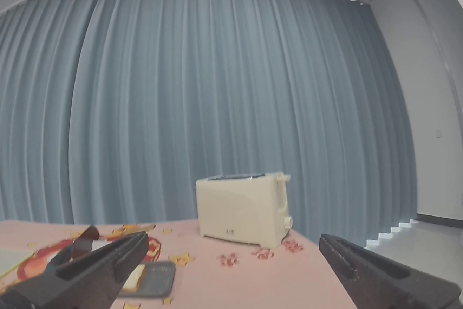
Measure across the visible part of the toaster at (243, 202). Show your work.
Physical span ≈ 16.3 cm
Endpoints: (242, 174), (246, 243)
Span in pixels = √((246 - 242)² + (243 - 174)²) = 69 px
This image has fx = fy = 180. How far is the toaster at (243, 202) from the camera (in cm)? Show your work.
Depth = focal length × physical span / span in pixels = 180 × 16.3 / 69 = 42.5 cm
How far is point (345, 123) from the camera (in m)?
1.42
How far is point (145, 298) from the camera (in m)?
0.21
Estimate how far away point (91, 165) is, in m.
1.02
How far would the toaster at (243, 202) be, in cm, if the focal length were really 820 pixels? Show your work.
Depth = focal length × physical span / span in pixels = 820 × 16.3 / 69 = 193.7 cm
